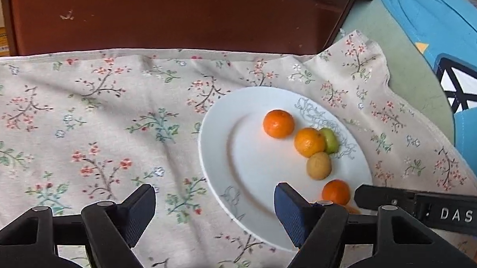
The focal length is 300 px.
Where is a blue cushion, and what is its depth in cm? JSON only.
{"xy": [455, 30], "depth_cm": 25.9}
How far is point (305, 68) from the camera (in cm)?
41.9
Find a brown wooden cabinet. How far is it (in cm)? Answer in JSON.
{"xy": [176, 3], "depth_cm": 30.5}
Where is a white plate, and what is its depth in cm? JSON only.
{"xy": [239, 146], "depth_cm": 30.0}
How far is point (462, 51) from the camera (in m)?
0.26
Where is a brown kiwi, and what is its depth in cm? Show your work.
Location: (319, 166)
Edge pixels: (319, 152), (319, 180)
Apparent size = 180 - 152 = 28 px
Real size: about 2.9 cm
Distance from the camera = focal length * real size / apparent size = 300 * 2.9 / 28 = 31.1 cm
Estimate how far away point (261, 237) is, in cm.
22.7
